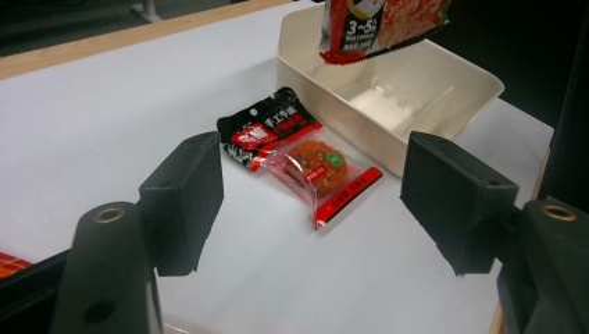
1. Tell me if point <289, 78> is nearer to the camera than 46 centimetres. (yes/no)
yes
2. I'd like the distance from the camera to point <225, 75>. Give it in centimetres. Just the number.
39.9
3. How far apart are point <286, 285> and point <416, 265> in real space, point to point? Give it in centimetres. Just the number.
11.9
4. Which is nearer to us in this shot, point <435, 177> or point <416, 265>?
point <435, 177>
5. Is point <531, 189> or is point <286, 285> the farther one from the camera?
point <531, 189>
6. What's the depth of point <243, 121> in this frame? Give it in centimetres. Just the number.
32.6
